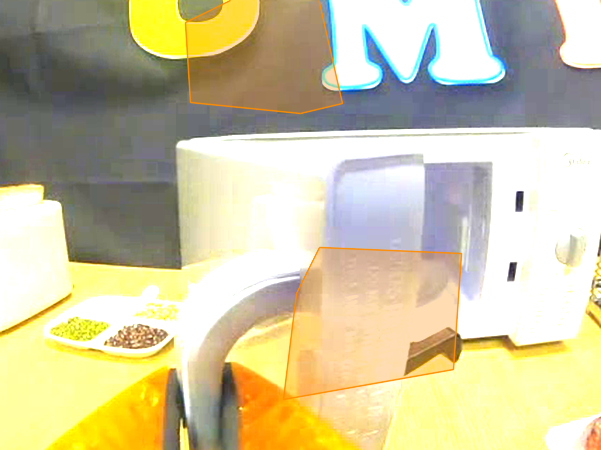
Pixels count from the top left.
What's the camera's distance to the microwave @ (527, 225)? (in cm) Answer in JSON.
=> {"estimate_cm": 38.0}
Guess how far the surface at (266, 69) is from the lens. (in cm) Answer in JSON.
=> {"estimate_cm": 80.0}
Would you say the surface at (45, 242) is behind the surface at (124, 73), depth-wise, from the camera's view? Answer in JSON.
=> {"estimate": false}
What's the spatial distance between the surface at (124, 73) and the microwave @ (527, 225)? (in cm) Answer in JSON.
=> {"estimate_cm": 76.6}
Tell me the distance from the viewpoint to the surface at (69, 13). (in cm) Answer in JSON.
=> {"estimate_cm": 78.0}
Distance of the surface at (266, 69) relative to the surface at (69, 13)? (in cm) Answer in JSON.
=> {"estimate_cm": 45.2}
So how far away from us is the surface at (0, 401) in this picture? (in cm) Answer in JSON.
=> {"estimate_cm": 31.5}
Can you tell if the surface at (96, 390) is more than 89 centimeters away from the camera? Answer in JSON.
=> {"estimate": false}
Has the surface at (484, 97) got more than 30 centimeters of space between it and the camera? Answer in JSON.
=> {"estimate": true}
